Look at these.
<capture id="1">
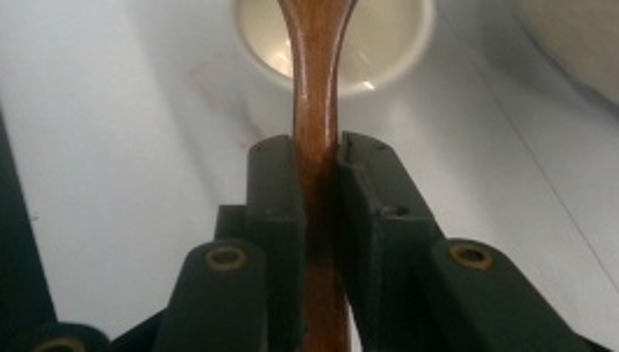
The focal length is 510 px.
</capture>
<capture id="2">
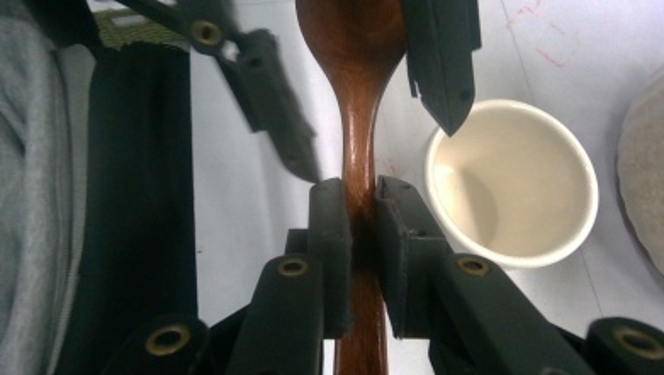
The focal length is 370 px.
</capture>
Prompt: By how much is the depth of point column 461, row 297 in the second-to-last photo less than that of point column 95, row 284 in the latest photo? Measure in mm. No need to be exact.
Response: 179 millimeters

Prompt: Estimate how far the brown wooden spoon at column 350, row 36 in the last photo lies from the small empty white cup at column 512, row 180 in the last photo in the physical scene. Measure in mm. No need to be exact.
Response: 116 millimeters

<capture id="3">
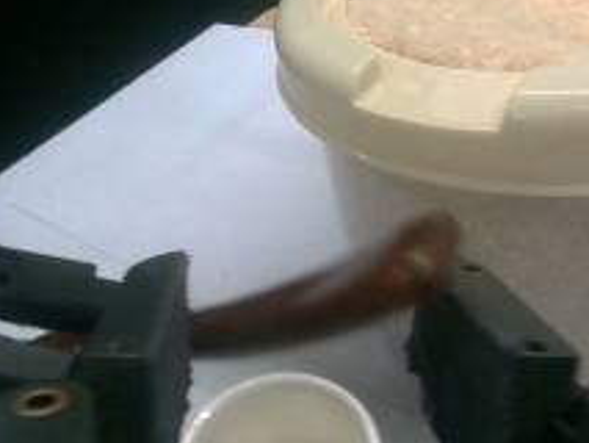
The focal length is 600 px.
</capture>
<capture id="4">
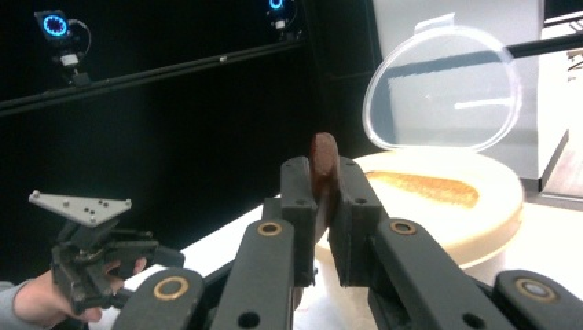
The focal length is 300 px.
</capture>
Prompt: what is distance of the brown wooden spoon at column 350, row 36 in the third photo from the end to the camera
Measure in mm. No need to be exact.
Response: 92 millimeters

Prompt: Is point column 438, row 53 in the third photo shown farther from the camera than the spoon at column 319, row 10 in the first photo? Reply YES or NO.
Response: YES

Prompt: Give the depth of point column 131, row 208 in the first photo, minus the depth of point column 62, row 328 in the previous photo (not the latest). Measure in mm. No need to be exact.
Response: 60 millimeters

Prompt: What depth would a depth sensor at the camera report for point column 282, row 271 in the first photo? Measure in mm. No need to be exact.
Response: 73 millimeters

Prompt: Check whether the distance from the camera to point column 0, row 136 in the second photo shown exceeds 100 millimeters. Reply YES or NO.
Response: YES

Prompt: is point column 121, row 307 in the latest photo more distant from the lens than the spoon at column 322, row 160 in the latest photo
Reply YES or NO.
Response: YES

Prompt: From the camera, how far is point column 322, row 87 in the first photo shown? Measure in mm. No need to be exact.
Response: 92 millimeters

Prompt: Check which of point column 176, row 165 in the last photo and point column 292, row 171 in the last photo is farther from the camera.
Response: Point column 176, row 165 in the last photo

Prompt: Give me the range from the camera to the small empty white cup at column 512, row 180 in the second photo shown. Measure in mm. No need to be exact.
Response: 171 millimeters

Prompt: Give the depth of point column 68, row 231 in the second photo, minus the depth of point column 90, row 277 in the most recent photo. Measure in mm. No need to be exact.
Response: -73 millimeters

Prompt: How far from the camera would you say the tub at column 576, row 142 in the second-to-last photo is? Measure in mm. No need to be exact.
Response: 146 millimeters

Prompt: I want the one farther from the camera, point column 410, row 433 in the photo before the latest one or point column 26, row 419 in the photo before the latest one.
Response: Point column 410, row 433 in the photo before the latest one

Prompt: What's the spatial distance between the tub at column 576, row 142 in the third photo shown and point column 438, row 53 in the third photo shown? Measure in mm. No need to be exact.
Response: 51 millimeters

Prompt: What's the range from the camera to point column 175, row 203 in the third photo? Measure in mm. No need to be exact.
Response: 412 millimeters

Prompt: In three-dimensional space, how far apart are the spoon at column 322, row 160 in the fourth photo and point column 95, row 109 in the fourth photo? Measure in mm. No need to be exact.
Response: 1149 millimeters

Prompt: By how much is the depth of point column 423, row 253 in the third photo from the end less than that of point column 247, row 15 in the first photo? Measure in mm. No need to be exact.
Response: 89 millimeters

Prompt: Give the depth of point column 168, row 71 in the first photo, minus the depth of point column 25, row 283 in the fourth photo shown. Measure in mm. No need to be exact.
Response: -122 millimeters

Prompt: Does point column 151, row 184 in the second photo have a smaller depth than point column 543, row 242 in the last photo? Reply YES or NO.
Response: YES

